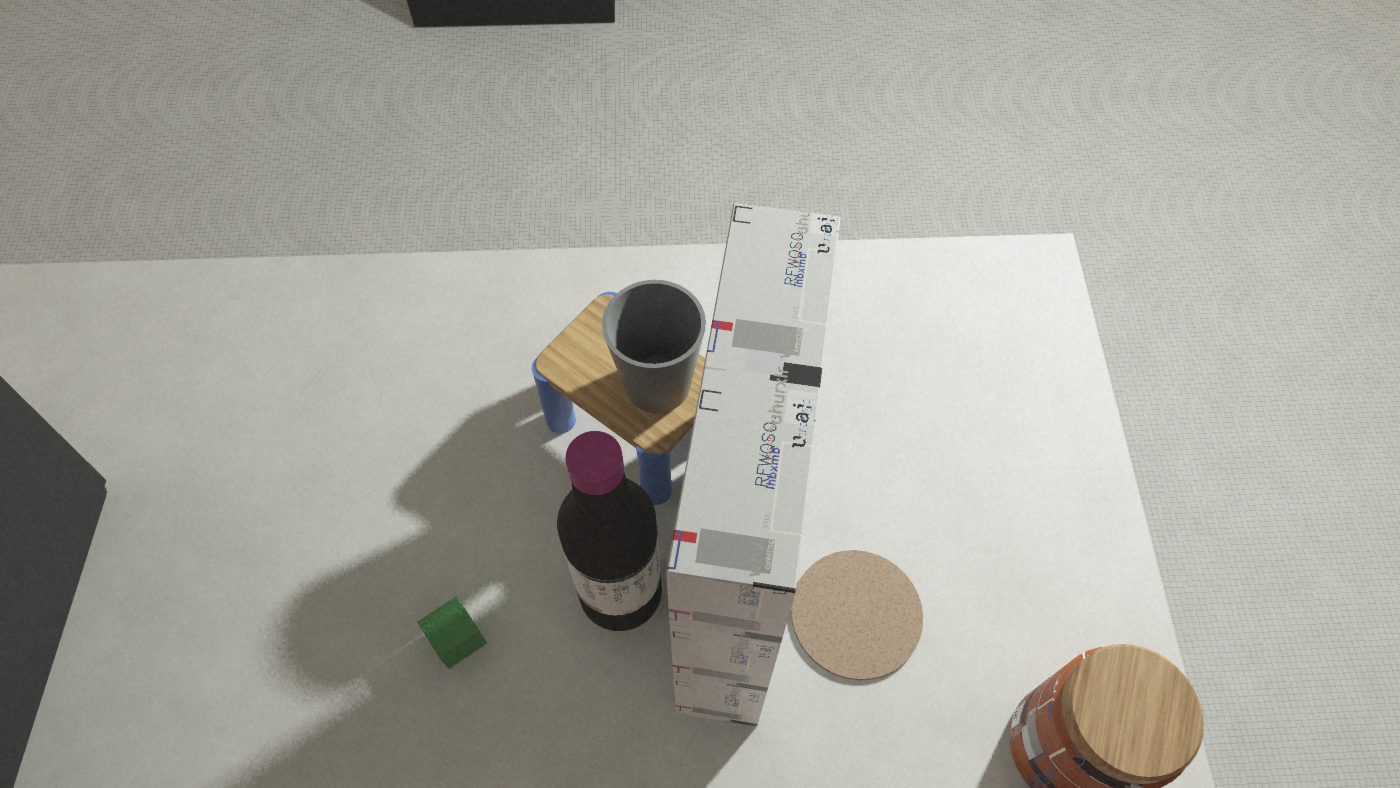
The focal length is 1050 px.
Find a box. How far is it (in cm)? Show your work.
Location: (749, 462)
Edges: (687, 457), (809, 473)
Size in pixels = √((809 - 687)² + (473 - 457)²) = 123 px
Real size ≈ 5.5 cm
Depth = focal length · real size / size in pixels = 1050 · 5.5 / 123 = 47.0 cm
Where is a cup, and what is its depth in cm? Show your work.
Location: (655, 338)
Edges: (637, 282), (683, 400)
Size in pixels = √((683 - 637)² + (400 - 282)²) = 127 px
Real size ≈ 8.6 cm
Depth = focal length · real size / size in pixels = 1050 · 8.6 / 127 = 71.1 cm
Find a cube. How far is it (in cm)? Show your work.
Location: (452, 632)
Edges: (436, 609), (467, 656)
Size in pixels = √((467 - 436)² + (656 - 609)²) = 56 px
Real size ≈ 3.9 cm
Depth = focal length · real size / size in pixels = 1050 · 3.9 / 56 = 73.1 cm
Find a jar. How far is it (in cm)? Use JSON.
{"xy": [1108, 723], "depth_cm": 59.5}
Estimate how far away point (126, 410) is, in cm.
82.1
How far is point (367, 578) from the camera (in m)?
0.758
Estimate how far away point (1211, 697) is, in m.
1.423
